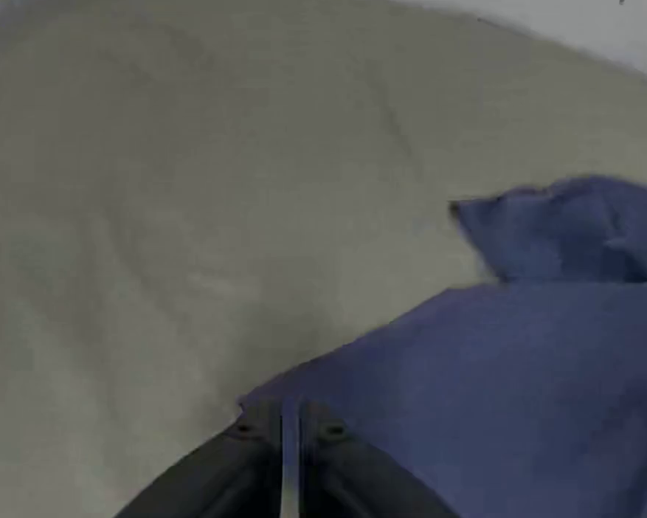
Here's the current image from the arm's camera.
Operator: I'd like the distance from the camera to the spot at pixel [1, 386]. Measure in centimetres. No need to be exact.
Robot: 19 centimetres
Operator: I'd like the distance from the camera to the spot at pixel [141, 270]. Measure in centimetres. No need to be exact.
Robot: 26 centimetres
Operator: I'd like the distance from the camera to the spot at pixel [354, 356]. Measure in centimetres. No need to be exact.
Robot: 24 centimetres
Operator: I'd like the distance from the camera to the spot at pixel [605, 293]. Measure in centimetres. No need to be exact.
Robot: 27 centimetres
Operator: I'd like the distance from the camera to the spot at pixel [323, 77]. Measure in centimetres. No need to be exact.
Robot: 47 centimetres
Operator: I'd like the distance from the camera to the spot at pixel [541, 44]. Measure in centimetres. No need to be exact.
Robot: 78 centimetres
